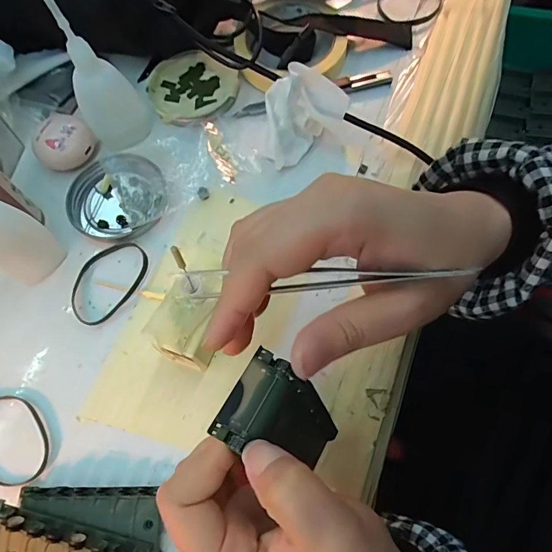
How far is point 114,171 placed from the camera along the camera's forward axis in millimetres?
352

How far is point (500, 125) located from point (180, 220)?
55.4 centimetres

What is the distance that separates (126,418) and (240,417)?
14.2 cm

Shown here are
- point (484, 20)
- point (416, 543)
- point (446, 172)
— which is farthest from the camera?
point (484, 20)

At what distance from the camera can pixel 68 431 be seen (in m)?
0.263

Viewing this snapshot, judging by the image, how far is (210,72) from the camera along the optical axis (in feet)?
1.307

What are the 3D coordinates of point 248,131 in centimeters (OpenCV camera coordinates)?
(-2.2, -11.7, 35.9)

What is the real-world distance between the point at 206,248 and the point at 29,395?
162 millimetres

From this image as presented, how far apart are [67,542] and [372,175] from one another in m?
0.325

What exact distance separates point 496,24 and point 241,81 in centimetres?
22.8

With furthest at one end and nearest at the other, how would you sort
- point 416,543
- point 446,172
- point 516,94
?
1. point 516,94
2. point 446,172
3. point 416,543

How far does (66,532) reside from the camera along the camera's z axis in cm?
21.2

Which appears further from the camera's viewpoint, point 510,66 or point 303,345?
point 510,66

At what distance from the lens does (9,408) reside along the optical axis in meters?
0.274

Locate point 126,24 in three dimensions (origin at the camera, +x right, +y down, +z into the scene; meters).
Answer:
(-0.125, -0.206, 0.380)

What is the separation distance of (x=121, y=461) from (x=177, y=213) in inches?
7.25

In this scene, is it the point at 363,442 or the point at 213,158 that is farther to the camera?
the point at 213,158

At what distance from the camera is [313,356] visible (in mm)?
144

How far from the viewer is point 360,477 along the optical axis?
0.225 metres

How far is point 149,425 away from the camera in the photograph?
25.8 centimetres

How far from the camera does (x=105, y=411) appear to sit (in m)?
0.266

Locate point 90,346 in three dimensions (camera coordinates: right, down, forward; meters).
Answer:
(-0.134, 0.054, 0.289)
